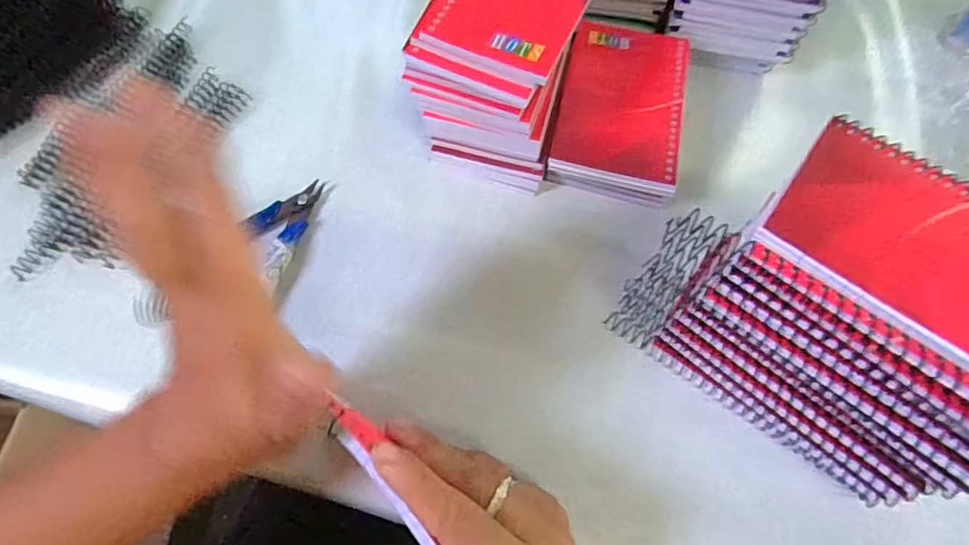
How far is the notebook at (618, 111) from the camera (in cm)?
36.8
